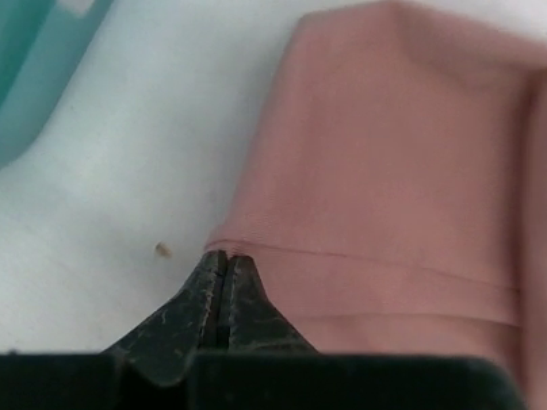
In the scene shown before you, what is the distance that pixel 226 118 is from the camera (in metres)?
0.192

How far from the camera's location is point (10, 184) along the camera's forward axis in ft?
0.689

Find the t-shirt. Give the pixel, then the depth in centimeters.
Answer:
(438, 190), 18.1 centimeters

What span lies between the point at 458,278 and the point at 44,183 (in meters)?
0.159

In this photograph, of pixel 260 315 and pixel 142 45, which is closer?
pixel 260 315

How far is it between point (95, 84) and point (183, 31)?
0.040m

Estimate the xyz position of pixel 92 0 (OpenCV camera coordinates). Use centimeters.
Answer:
(-6.1, -6.9, 17.6)

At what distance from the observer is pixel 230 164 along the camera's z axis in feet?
0.637

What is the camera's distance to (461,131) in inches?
7.02

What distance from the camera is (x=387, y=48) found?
0.178m

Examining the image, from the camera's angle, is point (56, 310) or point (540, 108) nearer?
point (540, 108)

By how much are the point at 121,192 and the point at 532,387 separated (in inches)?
6.25

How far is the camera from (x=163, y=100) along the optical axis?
0.196 m

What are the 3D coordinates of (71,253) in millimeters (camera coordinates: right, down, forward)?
(-81, 19, 209)

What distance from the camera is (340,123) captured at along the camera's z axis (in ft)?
0.602

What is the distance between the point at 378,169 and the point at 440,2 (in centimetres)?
5.8

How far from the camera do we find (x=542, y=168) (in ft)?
0.563

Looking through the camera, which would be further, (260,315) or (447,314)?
(447,314)
